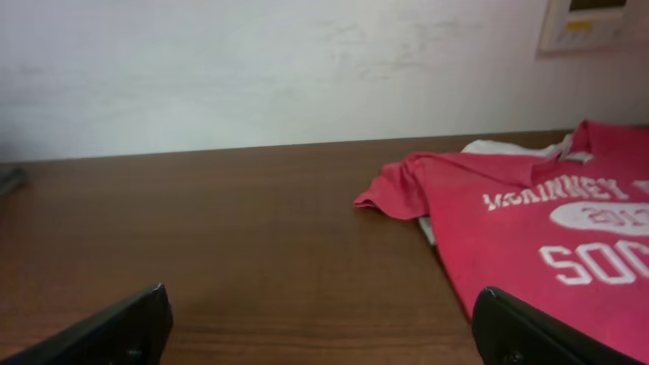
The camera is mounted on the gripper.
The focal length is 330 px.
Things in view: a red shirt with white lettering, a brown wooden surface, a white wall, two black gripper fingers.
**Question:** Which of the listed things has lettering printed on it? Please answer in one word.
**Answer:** Shirt

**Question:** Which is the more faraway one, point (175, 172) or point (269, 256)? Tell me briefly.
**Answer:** Point (175, 172) lies farther out.

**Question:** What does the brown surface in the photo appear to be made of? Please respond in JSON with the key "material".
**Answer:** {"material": "wood"}

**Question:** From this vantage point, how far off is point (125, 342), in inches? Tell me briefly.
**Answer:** About 2.9 inches.

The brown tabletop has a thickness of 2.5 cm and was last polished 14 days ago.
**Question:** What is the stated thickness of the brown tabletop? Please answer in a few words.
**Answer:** 2.5 cm

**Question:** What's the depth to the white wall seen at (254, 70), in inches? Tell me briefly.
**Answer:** Close to 22.3 inches.

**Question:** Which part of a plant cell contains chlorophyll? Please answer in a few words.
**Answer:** The chloroplasts

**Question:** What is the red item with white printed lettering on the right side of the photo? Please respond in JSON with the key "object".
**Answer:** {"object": "shirt"}

